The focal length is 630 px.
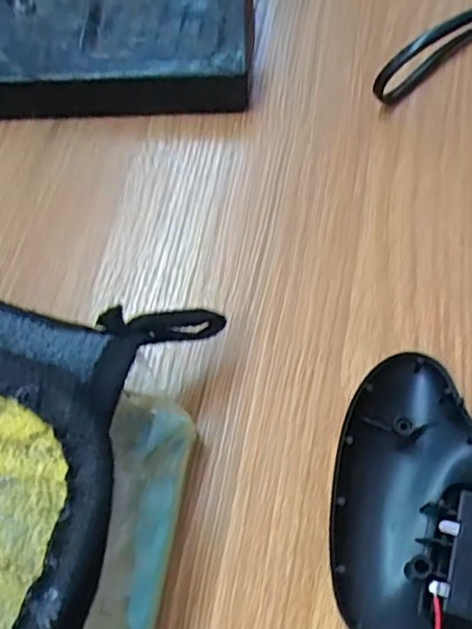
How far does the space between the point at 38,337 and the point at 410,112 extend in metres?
0.185

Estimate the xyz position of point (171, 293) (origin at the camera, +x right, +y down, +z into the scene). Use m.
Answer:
(-0.024, -0.008, 0.236)

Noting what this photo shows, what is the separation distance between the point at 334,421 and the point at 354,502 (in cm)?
2.9

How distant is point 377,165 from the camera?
25.8 cm

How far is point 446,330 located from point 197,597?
12.4cm

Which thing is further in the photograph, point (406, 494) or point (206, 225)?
point (206, 225)

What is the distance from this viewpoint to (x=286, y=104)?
0.283 m

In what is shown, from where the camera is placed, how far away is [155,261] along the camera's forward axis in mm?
245

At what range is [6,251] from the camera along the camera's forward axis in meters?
0.253

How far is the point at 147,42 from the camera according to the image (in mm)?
283

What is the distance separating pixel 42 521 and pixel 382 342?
0.428 ft

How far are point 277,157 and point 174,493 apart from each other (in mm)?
149

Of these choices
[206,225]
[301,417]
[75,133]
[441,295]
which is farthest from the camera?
[75,133]

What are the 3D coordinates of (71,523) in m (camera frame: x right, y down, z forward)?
(-0.037, 0.047, 0.137)

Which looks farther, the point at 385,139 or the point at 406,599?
the point at 385,139

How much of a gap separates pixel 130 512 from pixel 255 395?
0.189 ft

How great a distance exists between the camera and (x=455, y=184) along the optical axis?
0.831ft

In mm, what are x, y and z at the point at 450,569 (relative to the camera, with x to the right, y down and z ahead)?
(60, 71, 168)

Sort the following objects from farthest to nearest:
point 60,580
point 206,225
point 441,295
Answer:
point 206,225 > point 441,295 > point 60,580

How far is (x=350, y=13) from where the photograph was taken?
30.8 cm

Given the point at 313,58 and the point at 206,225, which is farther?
the point at 313,58

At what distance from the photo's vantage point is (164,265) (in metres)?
0.243

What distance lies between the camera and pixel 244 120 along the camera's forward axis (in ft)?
0.919
